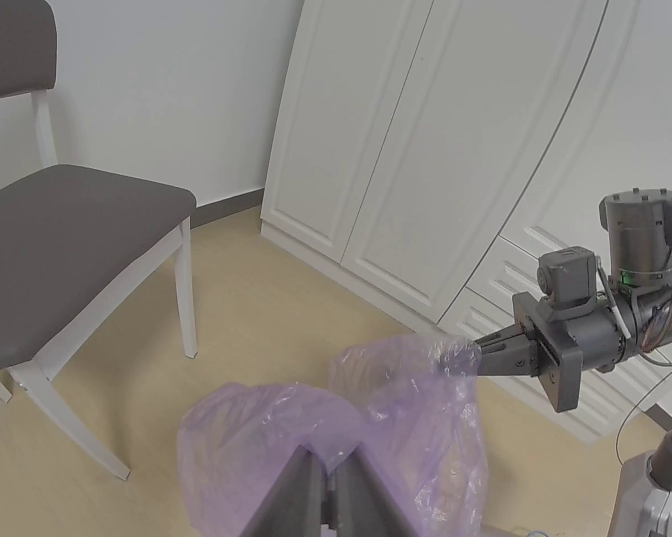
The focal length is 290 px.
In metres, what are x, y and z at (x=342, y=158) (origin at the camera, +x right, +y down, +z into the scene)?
(0.023, -0.348, 0.879)

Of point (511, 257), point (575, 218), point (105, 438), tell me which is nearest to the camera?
point (105, 438)

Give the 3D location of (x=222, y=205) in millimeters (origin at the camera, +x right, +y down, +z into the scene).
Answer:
(-497, -284, 1205)

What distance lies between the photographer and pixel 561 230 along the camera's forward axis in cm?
63.2

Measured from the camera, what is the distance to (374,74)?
28.64 inches

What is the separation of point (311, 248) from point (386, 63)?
67.3 centimetres

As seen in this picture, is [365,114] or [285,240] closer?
[365,114]

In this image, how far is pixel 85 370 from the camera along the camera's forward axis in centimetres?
51.7

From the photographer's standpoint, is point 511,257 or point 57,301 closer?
point 57,301

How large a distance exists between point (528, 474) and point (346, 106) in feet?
4.01

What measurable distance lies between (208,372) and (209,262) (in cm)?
46.4

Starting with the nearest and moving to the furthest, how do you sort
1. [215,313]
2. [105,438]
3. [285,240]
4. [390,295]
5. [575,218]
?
[105,438] < [575,218] < [215,313] < [390,295] < [285,240]

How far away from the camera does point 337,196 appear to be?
94.3 cm

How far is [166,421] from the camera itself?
509 mm

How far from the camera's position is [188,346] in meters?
0.64

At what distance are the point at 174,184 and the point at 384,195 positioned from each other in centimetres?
73.6

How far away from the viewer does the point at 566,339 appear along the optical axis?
161 millimetres

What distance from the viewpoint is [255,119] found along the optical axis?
1.11 metres

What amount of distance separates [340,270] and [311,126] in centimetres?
51.4

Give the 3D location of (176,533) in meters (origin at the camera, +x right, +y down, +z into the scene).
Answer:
(-0.287, 0.476, 0.339)

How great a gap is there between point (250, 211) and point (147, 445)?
111.1cm

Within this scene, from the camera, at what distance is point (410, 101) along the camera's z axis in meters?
0.71

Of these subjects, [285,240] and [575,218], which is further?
[285,240]
